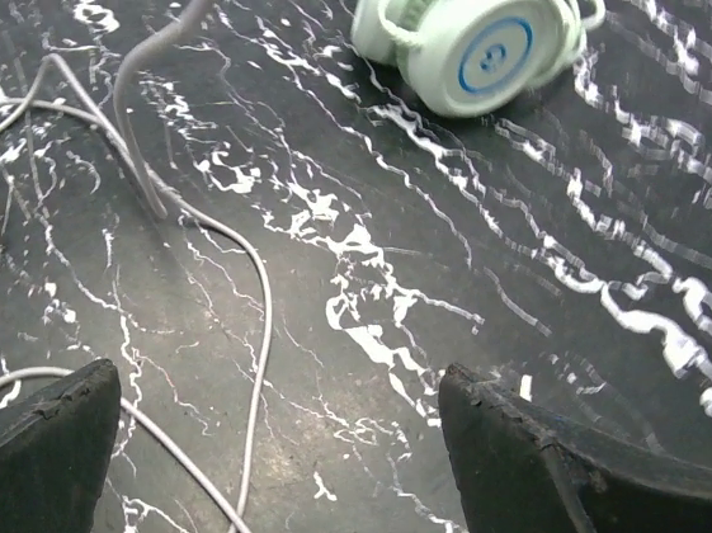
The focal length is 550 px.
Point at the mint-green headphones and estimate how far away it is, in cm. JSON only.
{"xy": [474, 50], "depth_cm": 34.0}
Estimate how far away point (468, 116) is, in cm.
38.6
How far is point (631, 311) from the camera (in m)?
0.328
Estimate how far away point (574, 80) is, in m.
0.428
